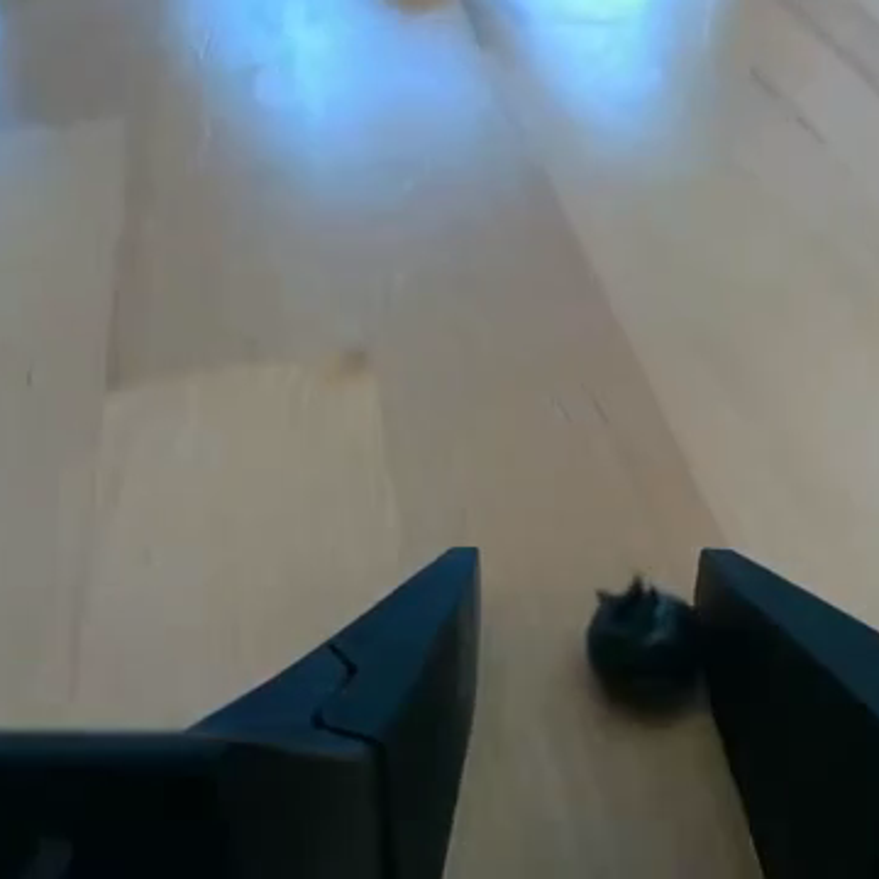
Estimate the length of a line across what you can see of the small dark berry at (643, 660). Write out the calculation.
Physical size ≈ 1.8 cm
Edges: (643, 579), (643, 714)
Size in pixels = 714 − 579 = 135 px
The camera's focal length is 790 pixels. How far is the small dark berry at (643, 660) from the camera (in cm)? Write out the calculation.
Distance from the camera = focal length × physical size ÷ size in pixels = 790 × 1.8 ÷ 135 = 10.5 cm
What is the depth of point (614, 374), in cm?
14.4
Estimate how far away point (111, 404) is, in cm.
14.2
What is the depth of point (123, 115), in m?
0.204
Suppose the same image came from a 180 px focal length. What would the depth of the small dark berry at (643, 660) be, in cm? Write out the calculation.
Distance from the camera = focal length × physical size ÷ size in pixels = 180 × 1.8 ÷ 135 = 2.4 cm
